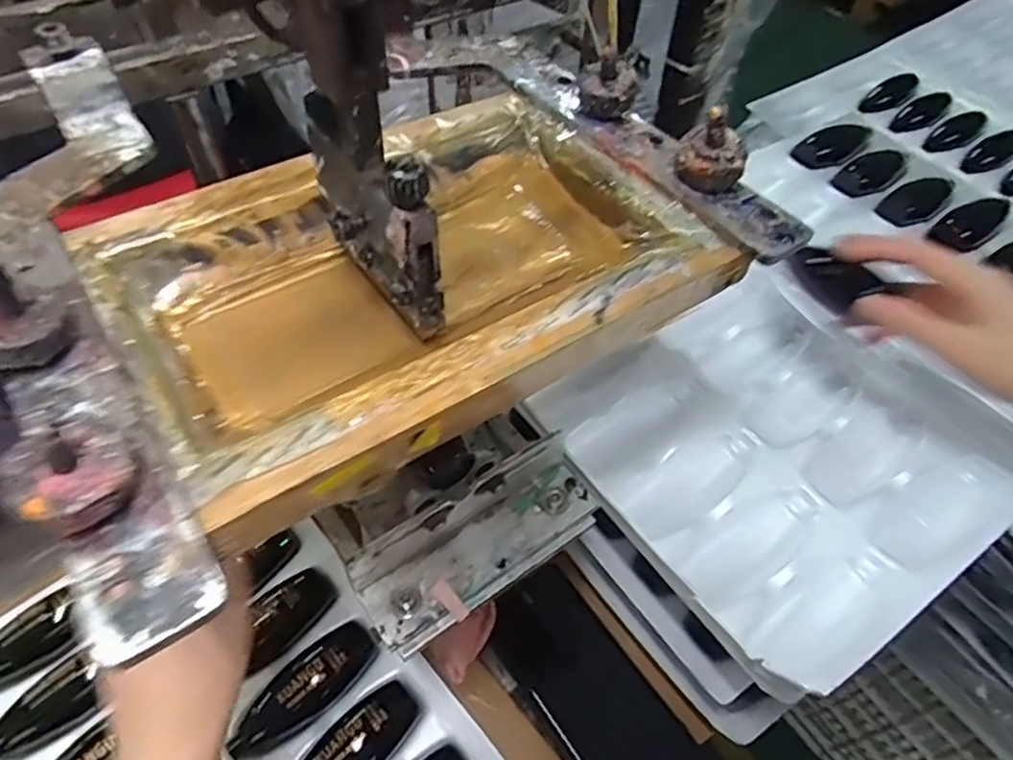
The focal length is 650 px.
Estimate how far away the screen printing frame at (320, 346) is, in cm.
27.9
